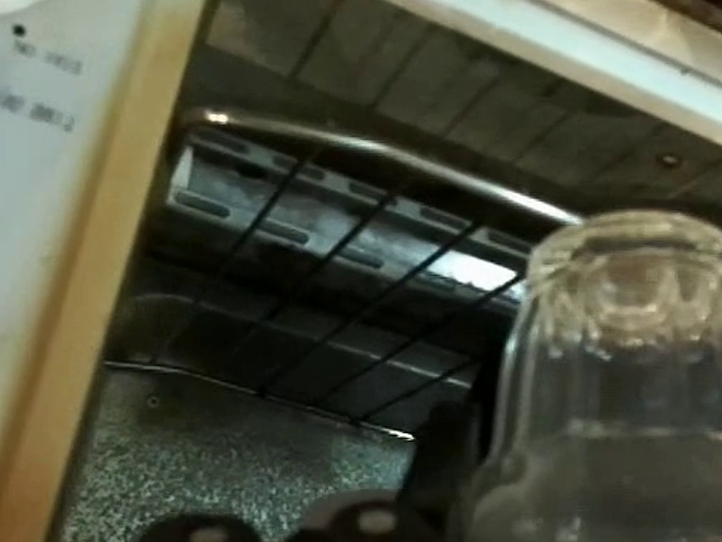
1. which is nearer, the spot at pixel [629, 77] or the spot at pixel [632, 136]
The spot at pixel [629, 77]
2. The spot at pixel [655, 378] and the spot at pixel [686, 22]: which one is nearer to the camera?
The spot at pixel [655, 378]
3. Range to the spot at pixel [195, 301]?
Roughly 344mm
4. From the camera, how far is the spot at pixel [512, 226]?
Roughly 297mm
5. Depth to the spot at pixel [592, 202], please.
Roughly 290mm
